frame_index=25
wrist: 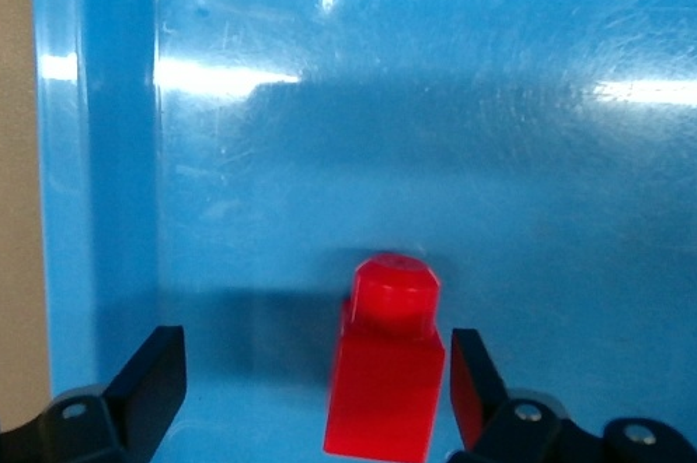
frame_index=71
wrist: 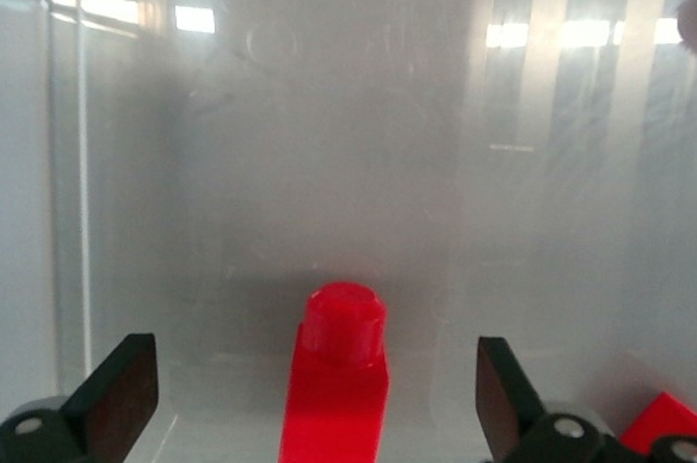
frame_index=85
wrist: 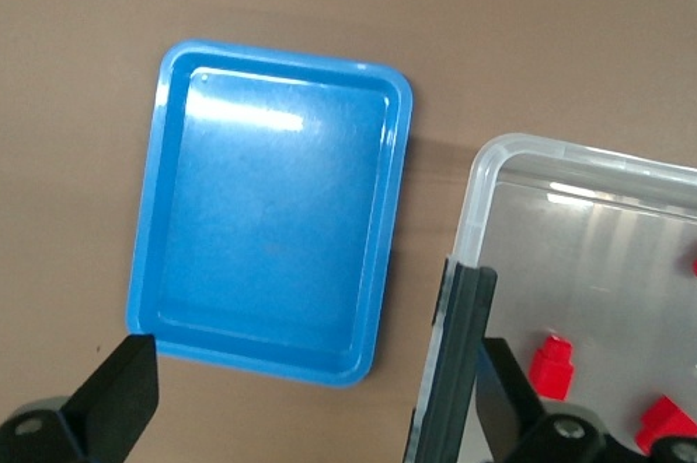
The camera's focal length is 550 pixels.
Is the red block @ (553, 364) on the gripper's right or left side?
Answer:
right
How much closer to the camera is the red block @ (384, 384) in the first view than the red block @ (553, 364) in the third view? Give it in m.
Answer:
0.372
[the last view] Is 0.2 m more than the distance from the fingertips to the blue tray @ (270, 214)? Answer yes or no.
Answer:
no
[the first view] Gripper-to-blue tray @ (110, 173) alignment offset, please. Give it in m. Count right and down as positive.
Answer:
(-0.060, -0.060)
